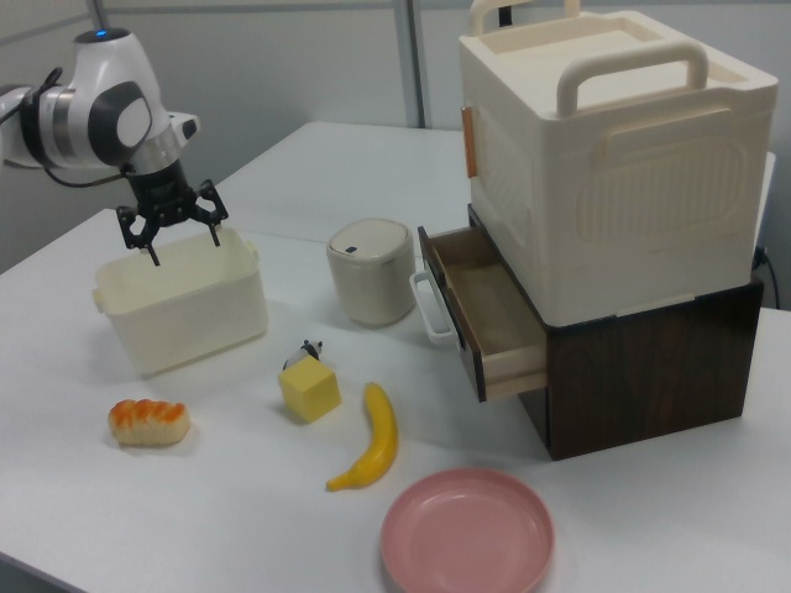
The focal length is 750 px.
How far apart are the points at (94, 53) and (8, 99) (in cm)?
11.4
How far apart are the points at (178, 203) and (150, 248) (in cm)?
8.6
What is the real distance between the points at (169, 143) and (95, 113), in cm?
15.2
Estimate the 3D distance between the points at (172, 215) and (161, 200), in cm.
5.1
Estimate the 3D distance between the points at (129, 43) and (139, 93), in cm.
6.1
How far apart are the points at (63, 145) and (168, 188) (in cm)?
18.1
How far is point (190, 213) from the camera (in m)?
1.095
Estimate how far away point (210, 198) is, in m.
1.098
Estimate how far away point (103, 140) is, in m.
0.870
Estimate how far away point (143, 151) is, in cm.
98.3
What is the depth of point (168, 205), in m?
1.081
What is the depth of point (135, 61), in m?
0.925
